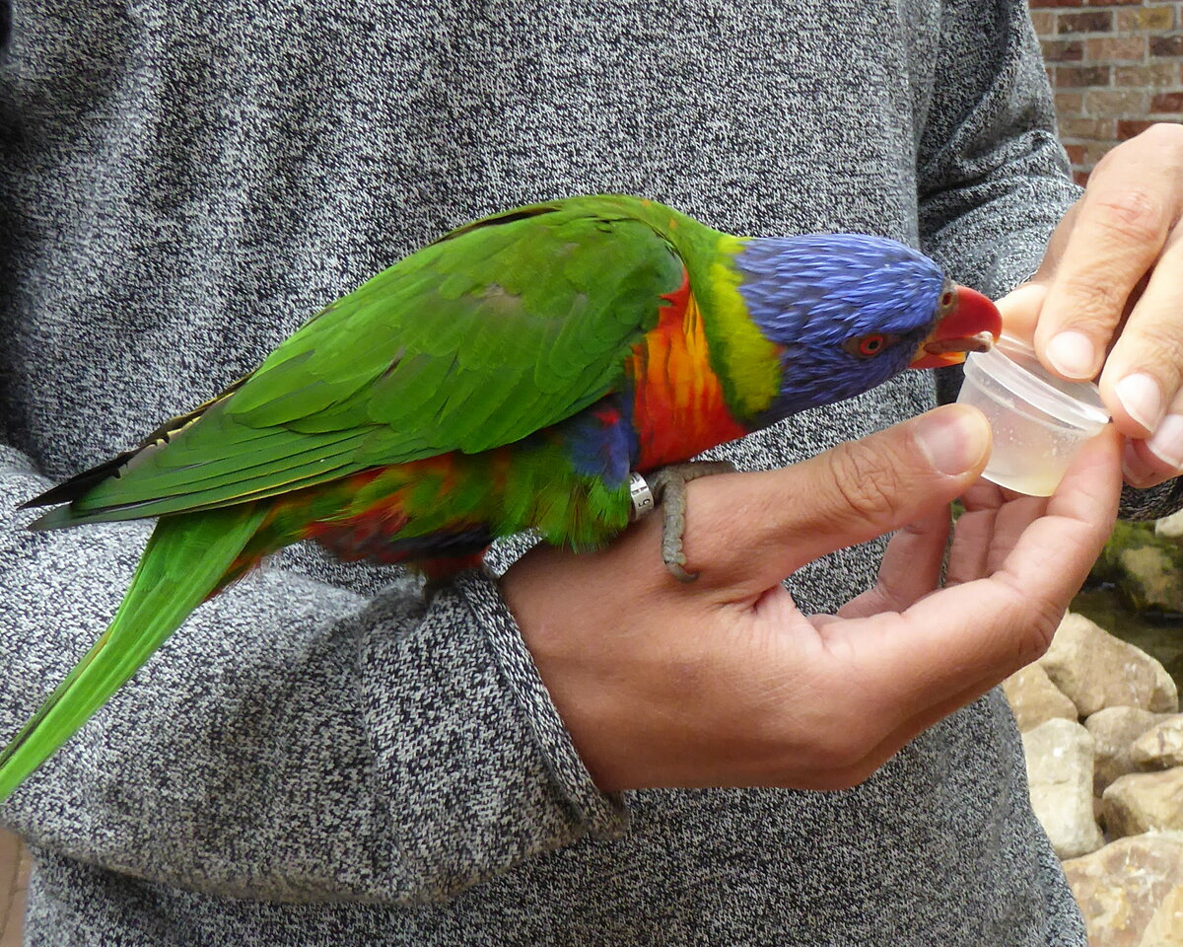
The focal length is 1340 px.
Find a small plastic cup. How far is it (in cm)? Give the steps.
Pixel: (1029, 415)
Endpoints: (993, 348), (1063, 477)
Size in the image = sqrt((1063 - 993)^2 + (477 - 348)^2) = 147 px
Actual size: about 4.2 cm
Depth = focal length * actual size / size in the image = 1340 * 4.2 / 147 = 38.3 cm
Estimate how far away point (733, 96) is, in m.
0.442
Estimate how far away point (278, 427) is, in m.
0.359
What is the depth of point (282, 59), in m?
0.396
